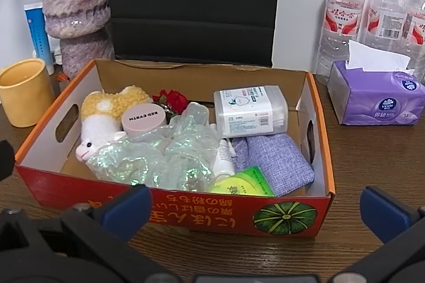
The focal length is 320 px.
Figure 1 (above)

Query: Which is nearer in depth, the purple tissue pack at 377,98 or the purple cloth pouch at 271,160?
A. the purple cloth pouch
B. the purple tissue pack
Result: A.
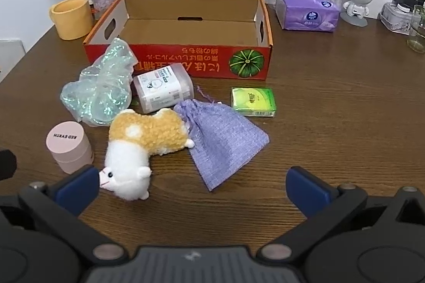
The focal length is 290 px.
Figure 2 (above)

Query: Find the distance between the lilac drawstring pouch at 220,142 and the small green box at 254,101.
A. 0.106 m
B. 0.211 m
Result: A.
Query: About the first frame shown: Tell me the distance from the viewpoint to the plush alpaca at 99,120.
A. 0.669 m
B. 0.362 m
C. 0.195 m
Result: B.
